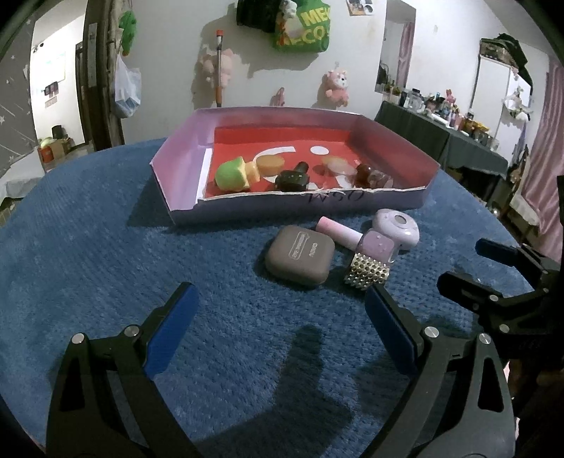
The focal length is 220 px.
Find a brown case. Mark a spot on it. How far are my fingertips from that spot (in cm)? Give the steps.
Where the fingertips would meet: at (279, 281), depth ≈ 13.1 cm
Brown case: at (299, 255), depth ≈ 15.8 cm
Forward = object depth - fingertip depth = 15.8 - 13.1 = 2.7 cm
Right of the fingertips ≈ 1.4 cm
Down from the fingertips ≈ -1.2 cm
Total distance = √(forward² + right² + down²) = √(2.7² + 1.4² + (-1.2)²) = 3.3 cm
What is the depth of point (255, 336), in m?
0.126
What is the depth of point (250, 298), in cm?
14.7
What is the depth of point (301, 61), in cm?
106.7
